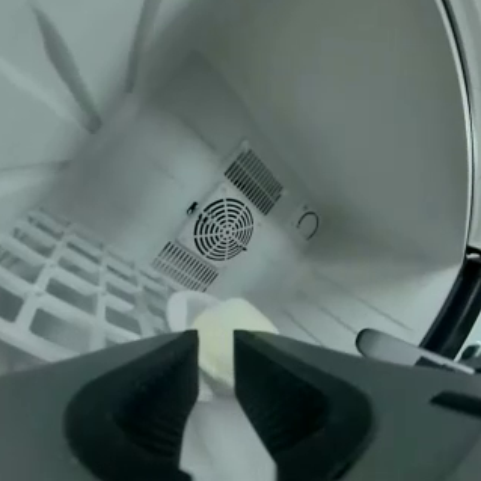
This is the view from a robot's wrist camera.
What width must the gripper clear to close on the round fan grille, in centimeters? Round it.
Maybe 8 cm.
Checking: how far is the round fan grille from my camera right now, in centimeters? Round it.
Looks like 27 cm.
